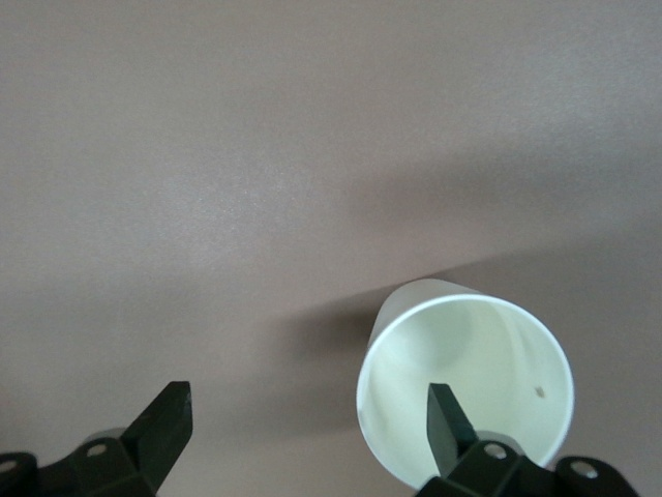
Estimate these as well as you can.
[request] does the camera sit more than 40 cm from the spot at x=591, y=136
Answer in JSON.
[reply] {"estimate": false}
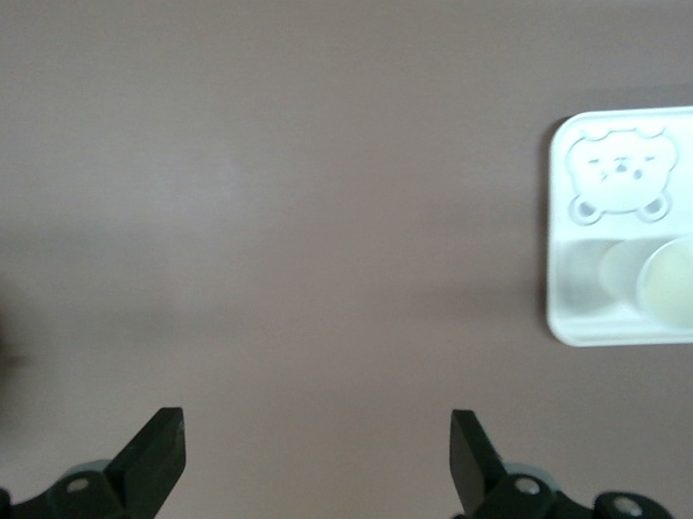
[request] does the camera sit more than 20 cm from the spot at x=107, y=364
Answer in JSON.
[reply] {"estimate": true}
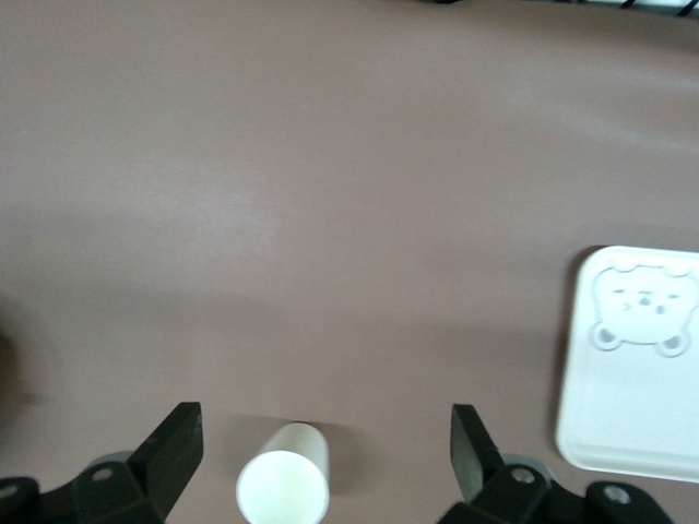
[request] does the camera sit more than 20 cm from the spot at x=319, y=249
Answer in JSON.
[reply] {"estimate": true}
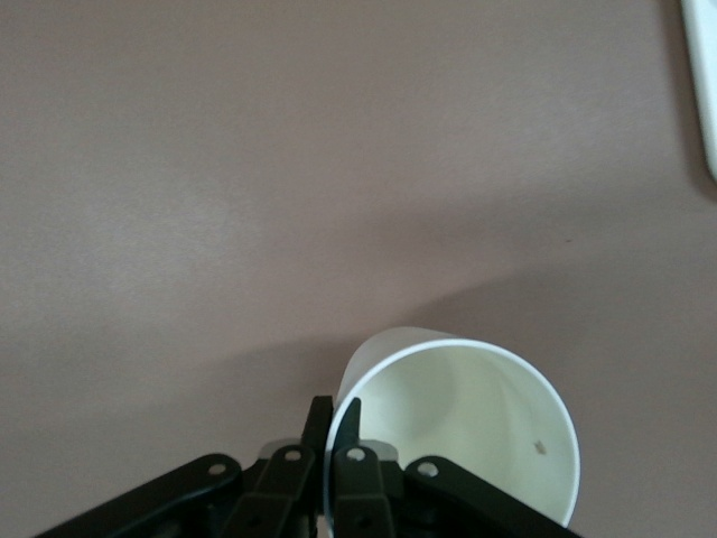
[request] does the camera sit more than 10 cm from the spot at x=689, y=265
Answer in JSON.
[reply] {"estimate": true}
